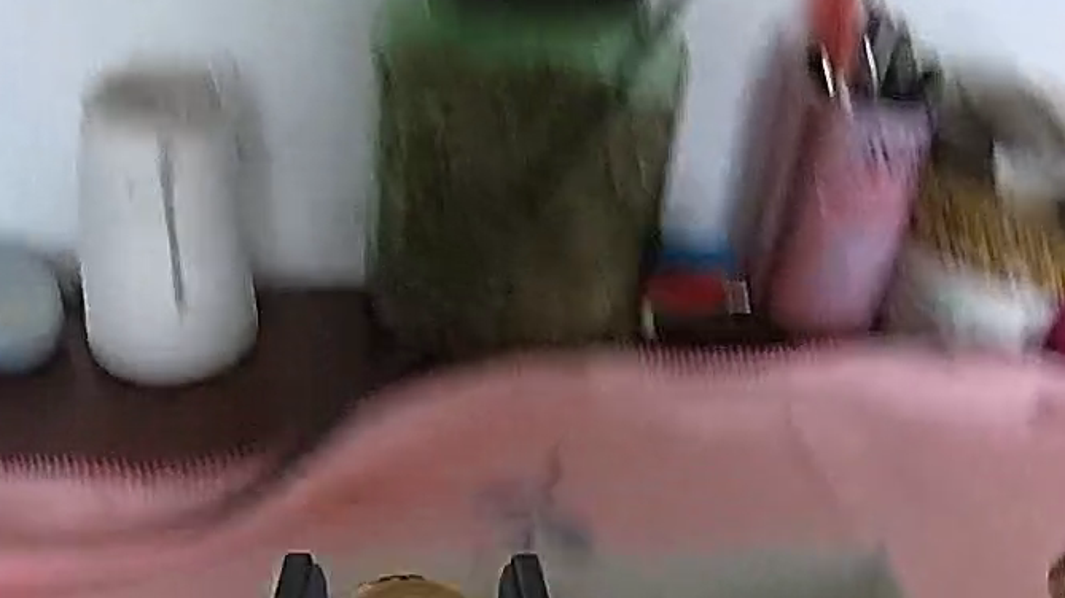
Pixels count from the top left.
Would the white roll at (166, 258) have to shift to the right or to the left to be centred horizontally in the shot? Answer: right
quick one: in the image, would the white roll go down or up to get to the green jar? Answer: up
Is the white roll less than 4 cm in width? Yes or no? Answer: no
To place the white roll at the green jar, which direction across the image would it travel, left or right? Answer: right
